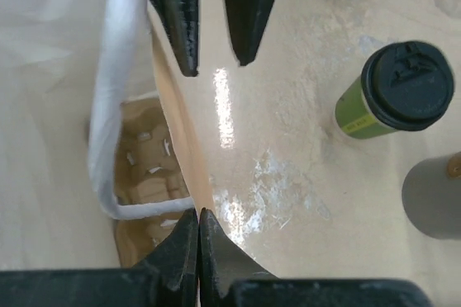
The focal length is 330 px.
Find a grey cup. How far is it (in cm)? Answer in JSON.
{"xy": [432, 196], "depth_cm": 36.0}
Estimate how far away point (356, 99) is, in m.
0.344
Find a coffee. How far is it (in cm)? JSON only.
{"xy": [395, 93], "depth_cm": 30.5}
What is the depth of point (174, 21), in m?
0.122
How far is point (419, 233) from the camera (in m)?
0.408
